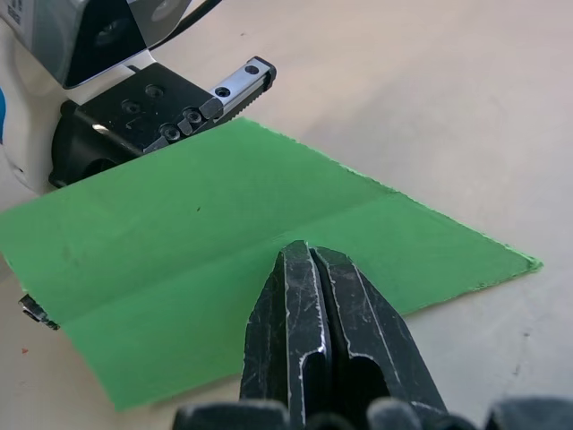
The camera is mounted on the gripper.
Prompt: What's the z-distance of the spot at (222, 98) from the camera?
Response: Estimated at 12.7 centimetres.

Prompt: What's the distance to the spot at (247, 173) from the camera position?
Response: 10.5 centimetres.

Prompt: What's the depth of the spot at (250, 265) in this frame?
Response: 10.6 centimetres or so.

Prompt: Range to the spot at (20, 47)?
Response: Roughly 10.1 centimetres.

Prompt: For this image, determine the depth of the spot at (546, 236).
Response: 9.9 centimetres from the camera.

